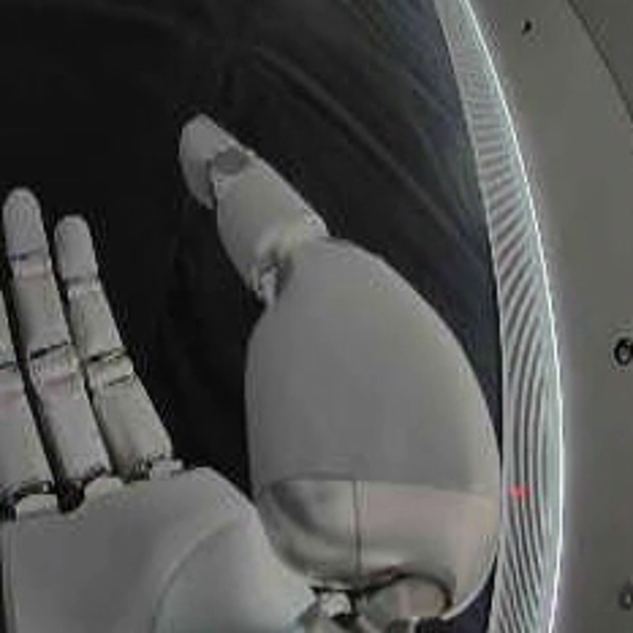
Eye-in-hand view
The photo places the surface at (403, 58) at a depth of 149cm.
Between the surface at (501, 414) and the surface at (164, 392), the one more in the foreground is the surface at (164, 392).
In this photo, of the surface at (381, 47) and the surface at (512, 281), the more distant one is the surface at (512, 281).
The surface at (224, 20) sits 80cm from the camera.
The distance between the camera and the surface at (110, 188) comes out to 54cm.
The real-world distance between the surface at (381, 47) and the surface at (164, 392) is approximately 138cm.
The Euclidean distance from the surface at (224, 20) to the surface at (512, 281) measures 147cm.
